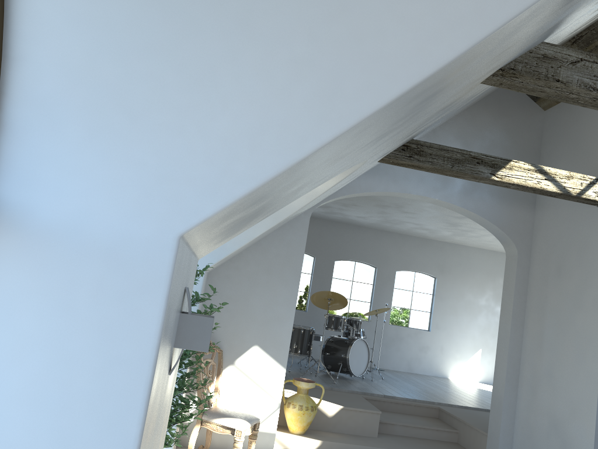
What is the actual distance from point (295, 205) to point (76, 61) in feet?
10.5

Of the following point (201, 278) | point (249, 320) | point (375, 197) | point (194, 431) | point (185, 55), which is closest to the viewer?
point (185, 55)

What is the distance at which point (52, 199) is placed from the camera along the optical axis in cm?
131

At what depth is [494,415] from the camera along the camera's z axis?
6.12 metres

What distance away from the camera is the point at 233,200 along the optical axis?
54.5 inches

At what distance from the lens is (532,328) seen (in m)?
5.97

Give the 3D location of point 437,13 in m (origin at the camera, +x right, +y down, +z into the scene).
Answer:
(0.35, -0.53, 1.29)

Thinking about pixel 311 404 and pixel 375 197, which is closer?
pixel 311 404

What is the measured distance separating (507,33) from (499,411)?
5576 mm

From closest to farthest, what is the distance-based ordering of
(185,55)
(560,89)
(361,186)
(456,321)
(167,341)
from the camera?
(185,55)
(167,341)
(560,89)
(361,186)
(456,321)

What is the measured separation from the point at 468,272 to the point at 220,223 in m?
10.8

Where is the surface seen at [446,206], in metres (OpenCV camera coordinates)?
(1.81, -0.22, 6.37)

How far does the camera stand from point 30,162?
131cm

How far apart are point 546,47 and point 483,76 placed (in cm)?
57

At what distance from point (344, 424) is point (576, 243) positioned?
3409mm

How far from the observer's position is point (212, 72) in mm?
1322

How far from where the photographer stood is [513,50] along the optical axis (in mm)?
2223

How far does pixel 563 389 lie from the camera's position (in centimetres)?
530

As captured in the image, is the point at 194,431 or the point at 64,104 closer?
the point at 64,104

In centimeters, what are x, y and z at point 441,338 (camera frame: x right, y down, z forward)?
(311, 249, 1134)

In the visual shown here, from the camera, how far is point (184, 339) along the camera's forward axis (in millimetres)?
1920

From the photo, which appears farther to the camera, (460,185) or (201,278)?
(460,185)

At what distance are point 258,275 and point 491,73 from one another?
3.54 meters
